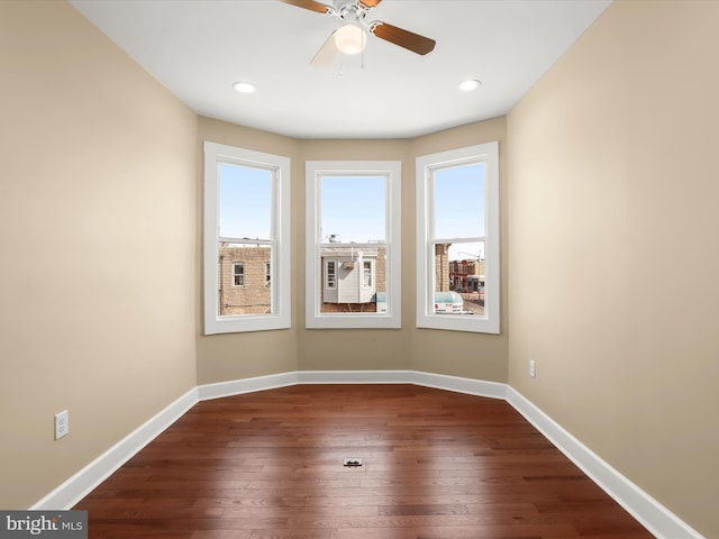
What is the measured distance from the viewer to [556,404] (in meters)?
2.80

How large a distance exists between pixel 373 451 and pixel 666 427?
5.29 feet

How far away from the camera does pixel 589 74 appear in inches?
93.9

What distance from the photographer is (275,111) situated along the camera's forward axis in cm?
354

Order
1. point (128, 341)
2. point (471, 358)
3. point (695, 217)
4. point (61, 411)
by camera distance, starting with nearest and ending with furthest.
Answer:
point (695, 217) < point (61, 411) < point (128, 341) < point (471, 358)

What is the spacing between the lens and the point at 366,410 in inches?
134

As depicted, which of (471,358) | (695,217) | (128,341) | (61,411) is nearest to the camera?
(695,217)

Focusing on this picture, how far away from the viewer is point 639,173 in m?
1.96

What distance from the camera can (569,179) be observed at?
2.63 meters

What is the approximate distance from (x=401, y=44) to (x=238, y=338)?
293 centimetres

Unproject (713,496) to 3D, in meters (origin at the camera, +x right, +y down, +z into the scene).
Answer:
(1.39, 0.89, 1.56)

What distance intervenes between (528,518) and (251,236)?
3243 mm

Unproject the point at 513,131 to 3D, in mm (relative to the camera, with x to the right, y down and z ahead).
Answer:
(1374, -1224, 3533)

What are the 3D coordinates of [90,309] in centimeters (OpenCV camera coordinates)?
(-155, 23, 229)

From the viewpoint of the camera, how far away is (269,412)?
11.1ft

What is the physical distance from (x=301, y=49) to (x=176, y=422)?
294cm

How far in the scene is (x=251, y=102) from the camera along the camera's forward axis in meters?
3.37

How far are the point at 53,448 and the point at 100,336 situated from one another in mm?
627

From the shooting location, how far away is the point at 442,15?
224cm

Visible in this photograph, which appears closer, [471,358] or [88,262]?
[88,262]

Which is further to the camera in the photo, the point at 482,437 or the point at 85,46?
the point at 482,437

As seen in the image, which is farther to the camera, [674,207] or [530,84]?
[530,84]

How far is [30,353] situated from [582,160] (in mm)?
3191
